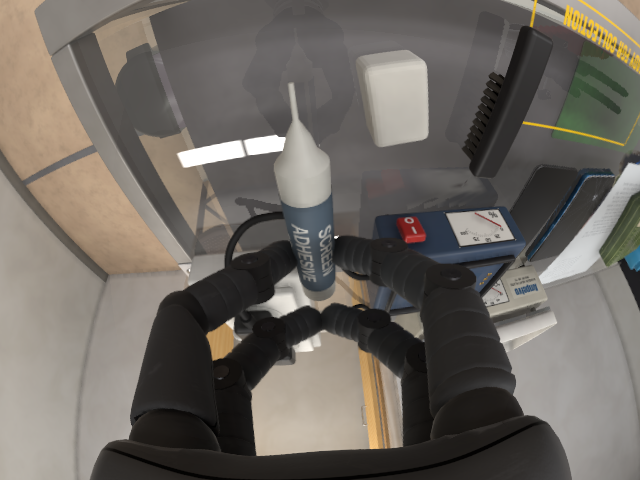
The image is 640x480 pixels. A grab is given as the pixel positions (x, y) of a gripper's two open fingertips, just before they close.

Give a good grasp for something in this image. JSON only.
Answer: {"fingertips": [[334, 116], [435, 67]]}

